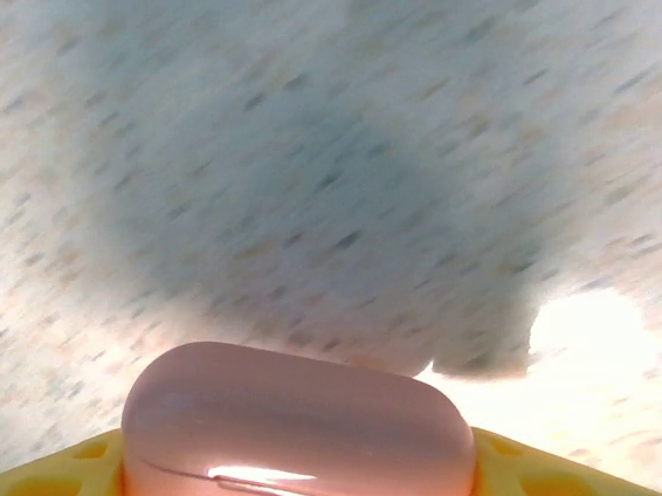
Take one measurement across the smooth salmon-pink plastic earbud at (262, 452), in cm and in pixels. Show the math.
Actual span ≈ 5.5 cm
Edges: (124, 452), (475, 452)
Span in the image = 475 - 124 = 351 px
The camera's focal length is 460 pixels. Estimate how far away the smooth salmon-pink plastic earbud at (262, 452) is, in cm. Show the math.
Distance = focal length · actual span / span in the image = 460 · 5.5 / 351 = 7.2 cm
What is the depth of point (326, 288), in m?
0.10
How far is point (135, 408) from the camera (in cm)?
7.0
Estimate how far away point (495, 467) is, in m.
0.07
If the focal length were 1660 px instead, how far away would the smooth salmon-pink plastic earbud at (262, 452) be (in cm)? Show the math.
Distance = focal length · actual span / span in the image = 1660 · 5.5 / 351 = 26.0 cm
